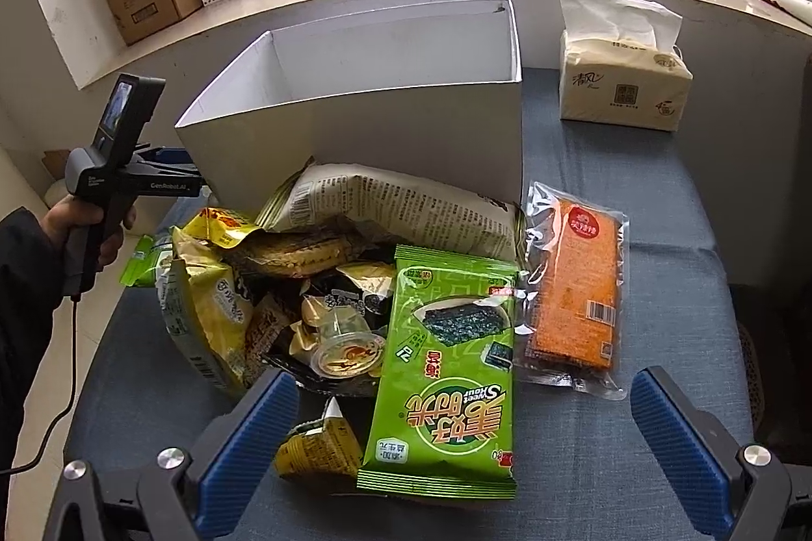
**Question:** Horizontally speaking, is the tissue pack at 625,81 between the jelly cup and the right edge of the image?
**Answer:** Yes

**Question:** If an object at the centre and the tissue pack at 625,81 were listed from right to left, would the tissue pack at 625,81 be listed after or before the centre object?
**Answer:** Before

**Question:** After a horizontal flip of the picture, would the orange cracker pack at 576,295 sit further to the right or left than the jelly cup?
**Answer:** Left

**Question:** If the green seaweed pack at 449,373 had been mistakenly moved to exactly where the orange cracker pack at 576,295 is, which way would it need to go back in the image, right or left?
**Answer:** Left

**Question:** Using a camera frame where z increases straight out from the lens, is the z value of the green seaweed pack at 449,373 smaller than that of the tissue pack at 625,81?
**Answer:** Yes

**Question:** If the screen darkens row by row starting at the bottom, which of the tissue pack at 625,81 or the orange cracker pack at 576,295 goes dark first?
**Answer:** The orange cracker pack

